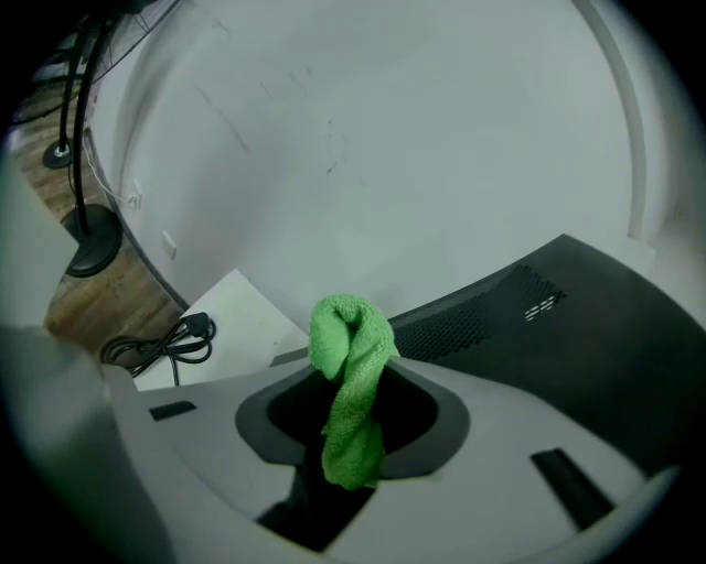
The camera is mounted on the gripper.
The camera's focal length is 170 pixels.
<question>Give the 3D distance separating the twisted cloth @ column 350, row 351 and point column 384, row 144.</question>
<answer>about 34.2 centimetres</answer>
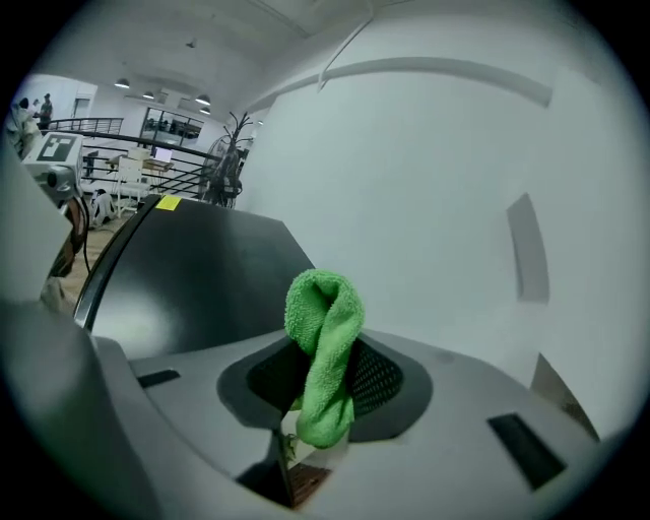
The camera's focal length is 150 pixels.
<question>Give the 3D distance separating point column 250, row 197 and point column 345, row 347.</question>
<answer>about 155.4 centimetres</answer>
